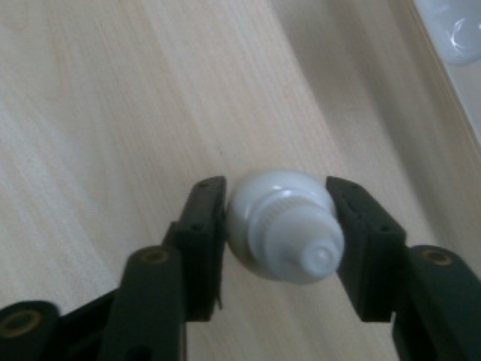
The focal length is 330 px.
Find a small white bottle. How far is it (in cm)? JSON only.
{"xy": [286, 238], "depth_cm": 7.4}
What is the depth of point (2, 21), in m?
0.130
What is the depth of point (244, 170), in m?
0.137
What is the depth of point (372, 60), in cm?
13.8
